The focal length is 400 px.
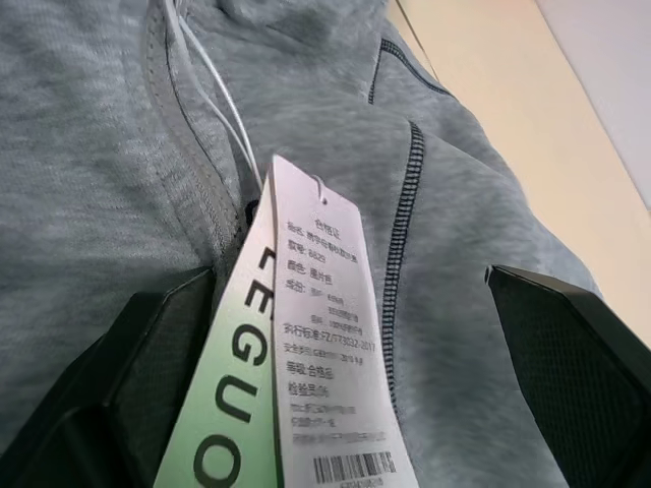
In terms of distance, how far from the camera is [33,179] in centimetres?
9.1

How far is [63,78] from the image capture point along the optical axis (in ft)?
0.322

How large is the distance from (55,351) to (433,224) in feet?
0.378

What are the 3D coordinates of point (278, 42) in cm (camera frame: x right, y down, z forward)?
(-1.7, -8.0, 15.8)

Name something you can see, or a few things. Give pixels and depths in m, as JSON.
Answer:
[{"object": "tag", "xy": [306, 357], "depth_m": 0.097}]

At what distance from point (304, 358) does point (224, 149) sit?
6.5 centimetres

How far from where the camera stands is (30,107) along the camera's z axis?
0.308 feet

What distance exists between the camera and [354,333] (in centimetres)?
11.2

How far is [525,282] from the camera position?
0.088 meters

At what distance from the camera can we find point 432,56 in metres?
0.283

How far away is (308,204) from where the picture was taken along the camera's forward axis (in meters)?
0.120

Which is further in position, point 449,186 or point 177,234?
point 449,186

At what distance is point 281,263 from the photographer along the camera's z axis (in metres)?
0.102

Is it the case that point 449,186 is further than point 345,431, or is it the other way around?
point 449,186

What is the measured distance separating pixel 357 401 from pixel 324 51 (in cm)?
14.0

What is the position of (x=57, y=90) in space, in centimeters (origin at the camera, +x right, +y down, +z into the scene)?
(-6.4, -3.8, 9.7)

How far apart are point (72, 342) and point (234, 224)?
0.047 m

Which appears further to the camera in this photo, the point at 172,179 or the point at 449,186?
the point at 449,186
